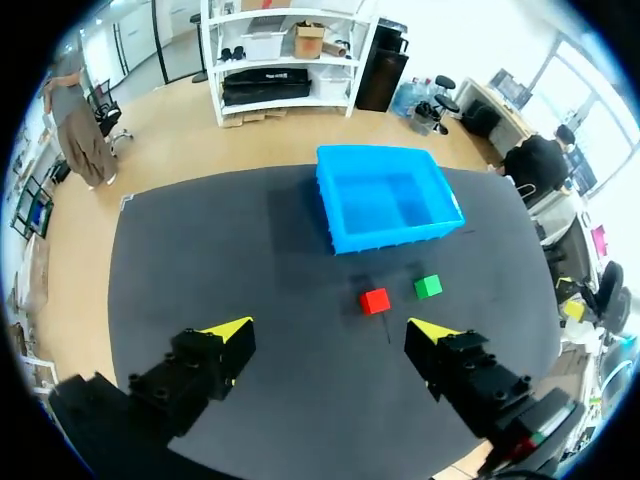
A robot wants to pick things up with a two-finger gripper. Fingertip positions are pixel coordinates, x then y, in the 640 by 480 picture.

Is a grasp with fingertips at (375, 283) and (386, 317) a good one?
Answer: Yes

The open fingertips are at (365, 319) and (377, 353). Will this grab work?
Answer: No

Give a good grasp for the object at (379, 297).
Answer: [[366, 284], [374, 322]]

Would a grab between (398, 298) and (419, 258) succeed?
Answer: No

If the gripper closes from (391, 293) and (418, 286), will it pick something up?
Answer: No

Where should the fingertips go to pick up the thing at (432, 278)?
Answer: [[414, 308], [432, 268]]

